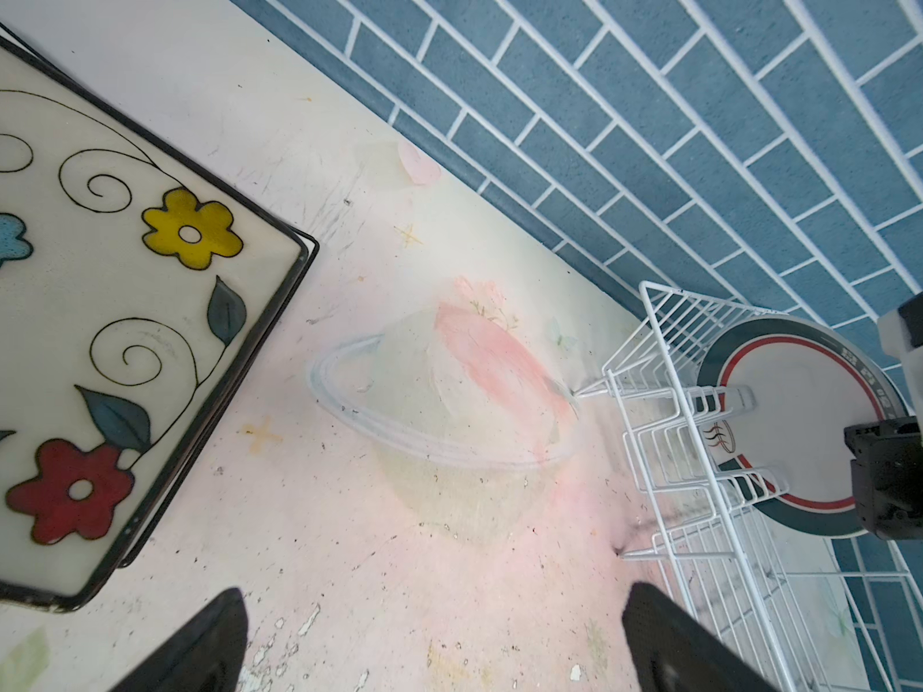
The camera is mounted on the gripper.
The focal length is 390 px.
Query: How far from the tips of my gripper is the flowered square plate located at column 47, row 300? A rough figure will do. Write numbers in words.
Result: Twenty-two centimetres
